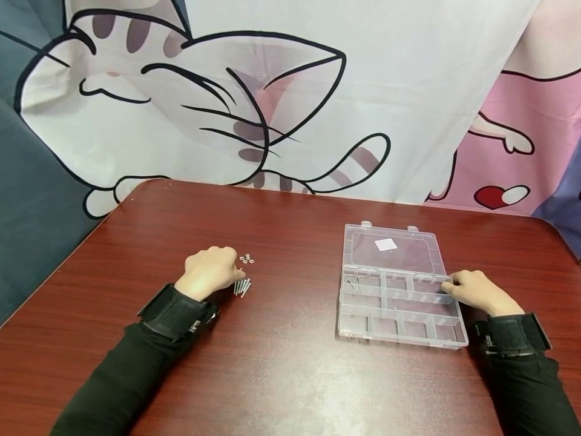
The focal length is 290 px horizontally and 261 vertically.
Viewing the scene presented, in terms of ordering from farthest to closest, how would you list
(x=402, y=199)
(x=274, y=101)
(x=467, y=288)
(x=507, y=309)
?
(x=402, y=199) → (x=274, y=101) → (x=467, y=288) → (x=507, y=309)

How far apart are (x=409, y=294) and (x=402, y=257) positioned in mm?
325

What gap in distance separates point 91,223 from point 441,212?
774mm

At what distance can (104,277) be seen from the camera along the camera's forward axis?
1.783 feet

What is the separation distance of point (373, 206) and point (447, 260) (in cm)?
22.2

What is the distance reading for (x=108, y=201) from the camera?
2.149ft

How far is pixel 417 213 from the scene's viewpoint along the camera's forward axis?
0.697m

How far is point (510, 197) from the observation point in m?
0.614

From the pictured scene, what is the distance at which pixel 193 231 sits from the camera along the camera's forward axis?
2.105 ft

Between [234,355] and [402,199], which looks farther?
[402,199]

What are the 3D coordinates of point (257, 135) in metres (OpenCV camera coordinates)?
(-0.065, -0.189, 0.606)

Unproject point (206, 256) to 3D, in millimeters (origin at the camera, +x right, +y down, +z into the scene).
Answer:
(-118, 61, 433)

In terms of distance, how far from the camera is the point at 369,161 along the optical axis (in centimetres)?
60.4

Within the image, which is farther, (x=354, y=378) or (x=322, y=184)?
(x=322, y=184)

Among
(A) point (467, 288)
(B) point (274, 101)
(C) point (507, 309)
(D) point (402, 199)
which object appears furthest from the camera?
(D) point (402, 199)

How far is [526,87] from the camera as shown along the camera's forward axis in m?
0.442

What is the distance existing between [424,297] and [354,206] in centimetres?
29.8

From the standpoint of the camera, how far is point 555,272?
0.528m

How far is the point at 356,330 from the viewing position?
1.488 ft

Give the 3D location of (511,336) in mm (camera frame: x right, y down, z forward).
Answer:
(288, 171, 345)

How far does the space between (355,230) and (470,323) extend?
28.2cm

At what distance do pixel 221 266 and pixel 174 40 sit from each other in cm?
41.4
